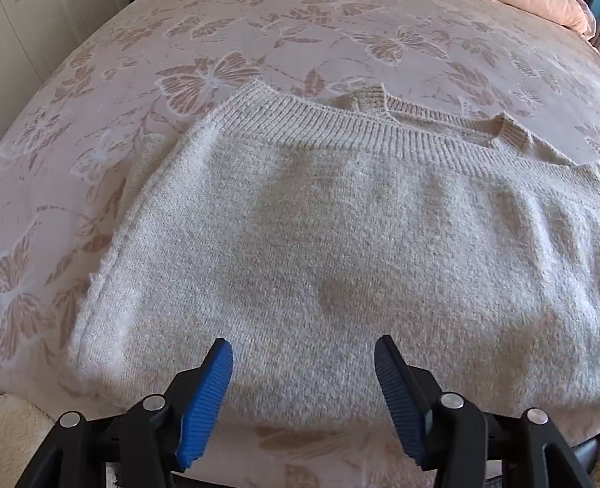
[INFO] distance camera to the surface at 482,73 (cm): 34
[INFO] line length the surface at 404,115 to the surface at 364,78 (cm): 8
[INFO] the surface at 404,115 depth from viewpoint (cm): 26
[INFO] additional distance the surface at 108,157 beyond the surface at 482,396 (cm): 13
